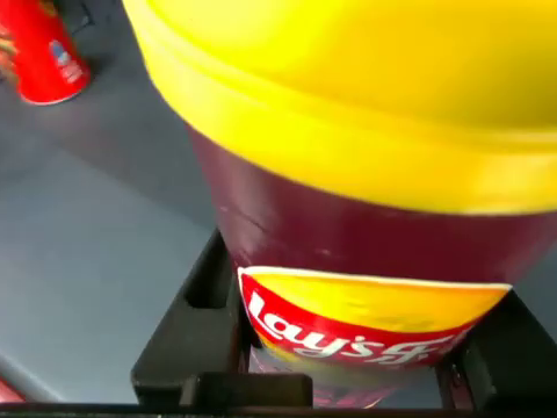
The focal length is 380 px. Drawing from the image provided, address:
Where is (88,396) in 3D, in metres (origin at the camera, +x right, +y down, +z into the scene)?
(-0.107, 0.106, 0.222)

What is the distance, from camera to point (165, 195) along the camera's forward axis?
0.304 m

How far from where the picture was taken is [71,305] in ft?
0.837

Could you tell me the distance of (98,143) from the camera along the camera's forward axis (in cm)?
34.1

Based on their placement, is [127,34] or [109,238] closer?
[109,238]

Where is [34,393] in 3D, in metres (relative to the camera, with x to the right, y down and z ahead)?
(-0.138, 0.104, 0.225)

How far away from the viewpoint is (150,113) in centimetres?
36.1

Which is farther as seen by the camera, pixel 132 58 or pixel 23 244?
pixel 132 58

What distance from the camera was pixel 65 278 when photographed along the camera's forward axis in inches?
10.51

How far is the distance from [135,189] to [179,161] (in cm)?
4.2

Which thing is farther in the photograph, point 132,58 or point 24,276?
point 132,58

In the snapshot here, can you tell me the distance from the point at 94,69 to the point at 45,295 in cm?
24.8

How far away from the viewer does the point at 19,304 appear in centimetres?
25.7

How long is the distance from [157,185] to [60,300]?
10.5 cm

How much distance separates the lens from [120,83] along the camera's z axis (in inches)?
15.27

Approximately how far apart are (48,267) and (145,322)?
85 millimetres

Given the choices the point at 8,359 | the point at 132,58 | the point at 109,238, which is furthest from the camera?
the point at 132,58

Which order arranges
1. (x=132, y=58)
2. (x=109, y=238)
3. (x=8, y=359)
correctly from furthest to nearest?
(x=132, y=58)
(x=109, y=238)
(x=8, y=359)

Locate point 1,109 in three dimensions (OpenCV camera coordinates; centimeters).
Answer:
(-25.6, -9.2, 37.0)

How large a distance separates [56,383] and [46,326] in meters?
0.038

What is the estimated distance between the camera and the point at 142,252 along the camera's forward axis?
0.276 metres

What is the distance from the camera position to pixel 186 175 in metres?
0.315

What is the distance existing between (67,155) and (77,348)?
171 millimetres
